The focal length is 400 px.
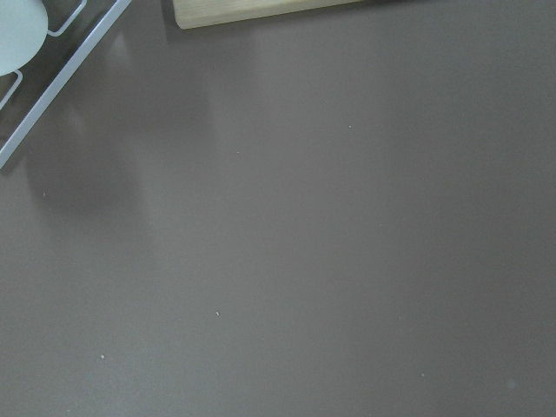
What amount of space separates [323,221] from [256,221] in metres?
0.06

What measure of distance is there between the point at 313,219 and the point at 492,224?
156mm

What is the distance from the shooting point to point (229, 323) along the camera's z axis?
357mm

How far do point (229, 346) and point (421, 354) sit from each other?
0.17m

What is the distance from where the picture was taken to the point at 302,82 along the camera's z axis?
13.88 inches

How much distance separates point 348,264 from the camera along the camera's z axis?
13.95 inches

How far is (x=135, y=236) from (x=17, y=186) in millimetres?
114

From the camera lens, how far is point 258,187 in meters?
0.35

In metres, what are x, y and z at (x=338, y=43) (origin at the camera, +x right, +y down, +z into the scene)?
(0.052, -0.145, 0.352)

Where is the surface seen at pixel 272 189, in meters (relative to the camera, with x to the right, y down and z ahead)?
(-0.005, -0.019, 0.354)

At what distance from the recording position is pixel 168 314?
1.173 feet

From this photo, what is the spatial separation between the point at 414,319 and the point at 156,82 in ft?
1.01

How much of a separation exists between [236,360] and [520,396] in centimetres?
25.2

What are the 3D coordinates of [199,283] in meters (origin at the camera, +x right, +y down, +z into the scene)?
(-0.070, 0.064, 0.357)

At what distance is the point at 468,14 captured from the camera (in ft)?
1.15

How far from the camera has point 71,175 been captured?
357 millimetres

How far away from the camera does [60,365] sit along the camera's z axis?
359 millimetres

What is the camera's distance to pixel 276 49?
13.88 inches
